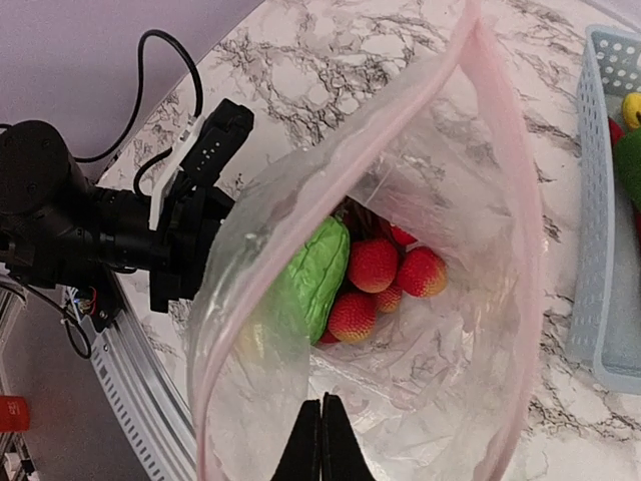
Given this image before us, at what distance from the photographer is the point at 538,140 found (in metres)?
0.27

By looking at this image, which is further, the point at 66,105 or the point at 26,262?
the point at 66,105

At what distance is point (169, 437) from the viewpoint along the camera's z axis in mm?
334

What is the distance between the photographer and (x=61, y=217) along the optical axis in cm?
16.5

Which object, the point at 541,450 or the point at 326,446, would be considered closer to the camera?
the point at 326,446

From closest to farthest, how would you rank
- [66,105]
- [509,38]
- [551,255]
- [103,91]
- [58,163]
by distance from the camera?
[58,163]
[551,255]
[509,38]
[66,105]
[103,91]

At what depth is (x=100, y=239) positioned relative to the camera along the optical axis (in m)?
0.21

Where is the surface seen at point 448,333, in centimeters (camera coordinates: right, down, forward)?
(11.1, 7.8, 26.2)

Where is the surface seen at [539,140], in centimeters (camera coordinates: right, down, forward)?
(21.6, -9.3, 27.2)

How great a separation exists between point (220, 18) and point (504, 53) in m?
0.49

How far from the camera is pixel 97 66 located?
0.45 meters

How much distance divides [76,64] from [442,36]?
541 millimetres

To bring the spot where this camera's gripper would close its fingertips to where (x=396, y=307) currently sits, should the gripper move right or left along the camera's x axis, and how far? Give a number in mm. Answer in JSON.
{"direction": "right", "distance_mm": 67}

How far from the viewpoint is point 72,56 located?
404 mm

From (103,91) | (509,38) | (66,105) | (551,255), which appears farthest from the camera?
(103,91)

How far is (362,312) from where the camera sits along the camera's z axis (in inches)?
9.51

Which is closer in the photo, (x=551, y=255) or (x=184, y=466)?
(x=551, y=255)

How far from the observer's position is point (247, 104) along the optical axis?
1.380 ft

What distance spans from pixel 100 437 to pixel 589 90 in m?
0.71

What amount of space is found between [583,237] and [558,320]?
0.234ft

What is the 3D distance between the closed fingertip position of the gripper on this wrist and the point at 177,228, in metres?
0.16

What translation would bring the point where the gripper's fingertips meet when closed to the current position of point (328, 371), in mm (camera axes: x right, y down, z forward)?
(11, 67, 197)

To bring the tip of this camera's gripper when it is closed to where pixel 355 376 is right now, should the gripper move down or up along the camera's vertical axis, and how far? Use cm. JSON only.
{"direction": "down", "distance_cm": 6.8}

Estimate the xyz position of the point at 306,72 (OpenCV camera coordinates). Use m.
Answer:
(-0.008, -0.206, 0.399)

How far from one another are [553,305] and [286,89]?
374 millimetres

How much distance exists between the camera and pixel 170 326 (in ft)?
1.22

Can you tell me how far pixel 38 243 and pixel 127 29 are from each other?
0.45m
